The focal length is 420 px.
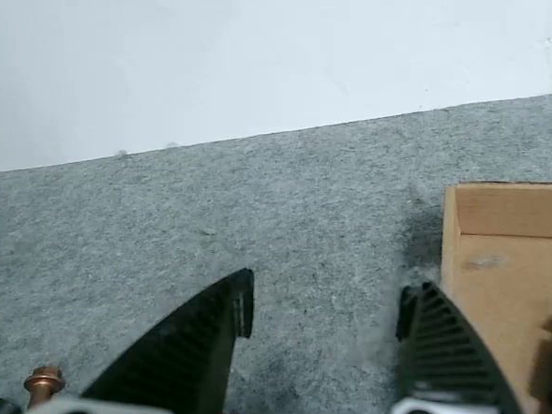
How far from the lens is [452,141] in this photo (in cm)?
37.5

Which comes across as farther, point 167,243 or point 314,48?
point 314,48

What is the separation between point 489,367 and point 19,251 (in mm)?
391

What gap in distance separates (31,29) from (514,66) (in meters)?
0.47

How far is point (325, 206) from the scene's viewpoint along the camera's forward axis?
1.099 feet

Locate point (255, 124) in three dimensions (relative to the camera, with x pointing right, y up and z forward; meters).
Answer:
(-0.022, 0.090, 0.456)

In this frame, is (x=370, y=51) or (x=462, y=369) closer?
(x=462, y=369)

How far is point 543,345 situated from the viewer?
0.682 feet

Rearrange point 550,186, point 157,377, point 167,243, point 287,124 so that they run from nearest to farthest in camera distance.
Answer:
point 157,377 → point 550,186 → point 167,243 → point 287,124

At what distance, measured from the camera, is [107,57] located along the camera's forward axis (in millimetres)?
429

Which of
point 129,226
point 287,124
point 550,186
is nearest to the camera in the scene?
point 550,186

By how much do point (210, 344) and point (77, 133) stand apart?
450mm

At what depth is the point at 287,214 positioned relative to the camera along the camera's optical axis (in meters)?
0.34

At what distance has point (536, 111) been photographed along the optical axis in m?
0.39

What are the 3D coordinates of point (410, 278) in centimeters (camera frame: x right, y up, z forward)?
(8.3, -4.4, 25.9)

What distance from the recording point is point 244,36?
40.6 centimetres

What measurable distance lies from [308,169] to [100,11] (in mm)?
248

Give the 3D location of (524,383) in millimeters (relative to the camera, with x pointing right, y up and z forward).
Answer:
(115, -82, 195)

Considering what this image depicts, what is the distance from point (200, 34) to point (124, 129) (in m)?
0.14

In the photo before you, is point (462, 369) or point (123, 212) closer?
point (462, 369)

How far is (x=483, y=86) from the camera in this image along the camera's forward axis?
16.27 inches

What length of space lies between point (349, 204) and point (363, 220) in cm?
2.3

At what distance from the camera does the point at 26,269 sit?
34.9 centimetres
